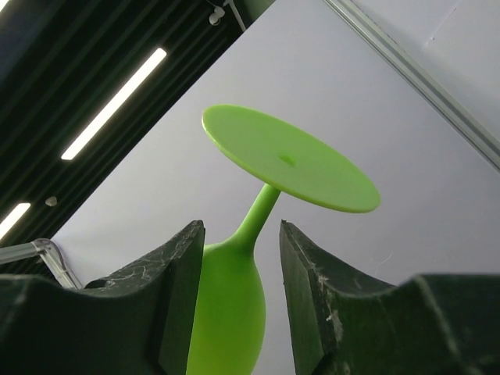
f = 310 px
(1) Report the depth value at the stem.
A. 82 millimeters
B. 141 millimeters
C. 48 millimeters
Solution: B. 141 millimeters
